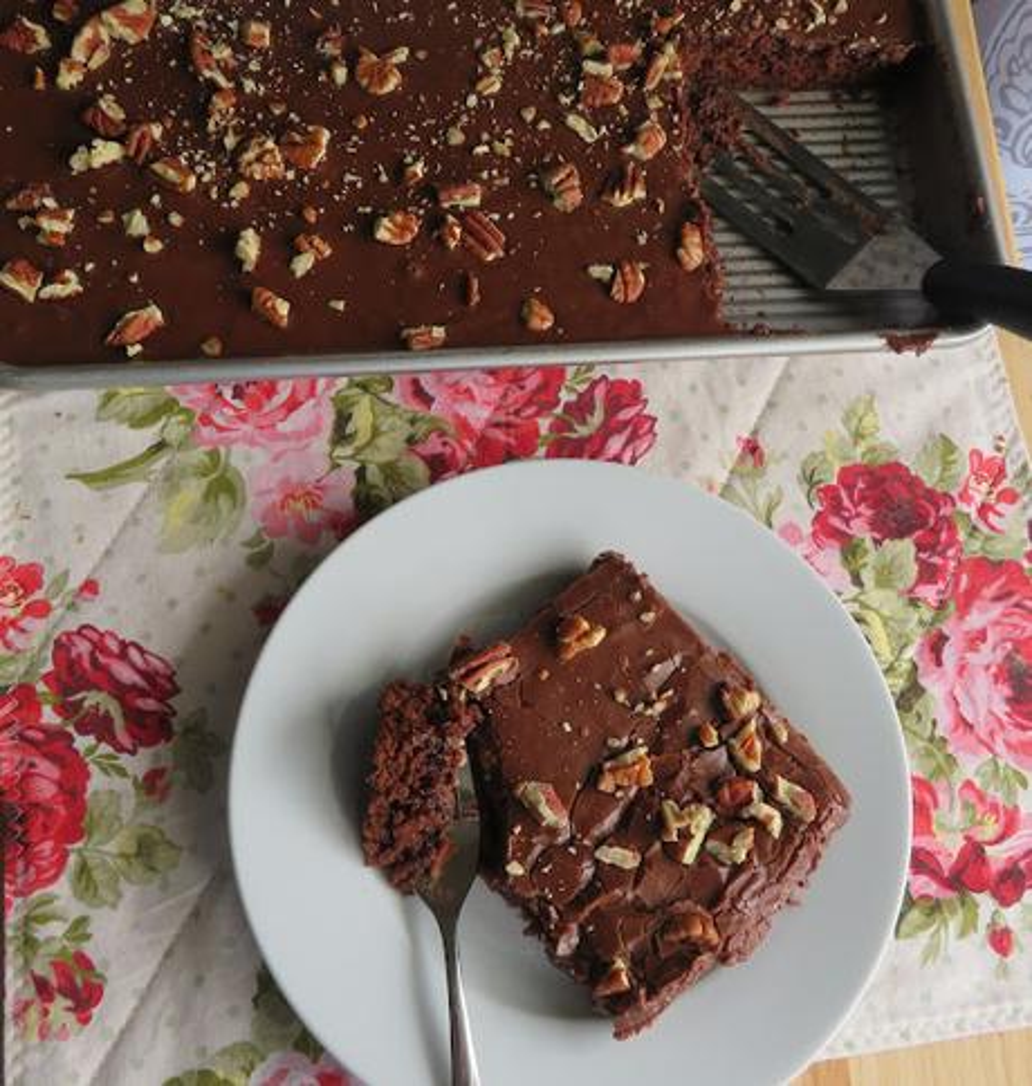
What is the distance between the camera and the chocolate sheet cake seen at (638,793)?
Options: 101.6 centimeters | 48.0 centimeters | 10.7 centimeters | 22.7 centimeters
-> 48.0 centimeters
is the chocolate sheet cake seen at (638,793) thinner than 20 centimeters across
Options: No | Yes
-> Yes
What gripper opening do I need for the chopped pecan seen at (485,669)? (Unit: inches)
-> 0.4 inches
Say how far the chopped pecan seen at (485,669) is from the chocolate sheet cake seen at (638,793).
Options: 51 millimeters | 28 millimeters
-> 51 millimeters
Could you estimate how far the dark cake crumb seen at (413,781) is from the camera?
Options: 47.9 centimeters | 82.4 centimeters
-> 47.9 centimeters
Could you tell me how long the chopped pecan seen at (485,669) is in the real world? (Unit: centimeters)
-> 1.8 centimeters
